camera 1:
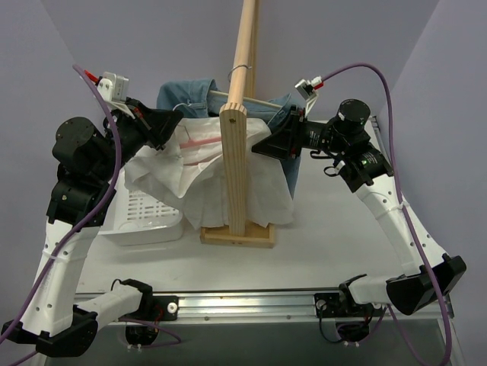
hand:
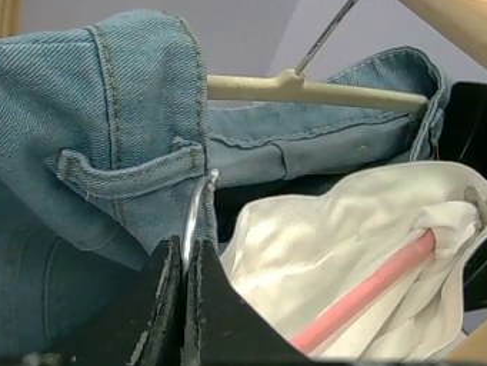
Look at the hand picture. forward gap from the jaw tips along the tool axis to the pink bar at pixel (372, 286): 1.2in
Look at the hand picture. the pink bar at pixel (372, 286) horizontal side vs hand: right
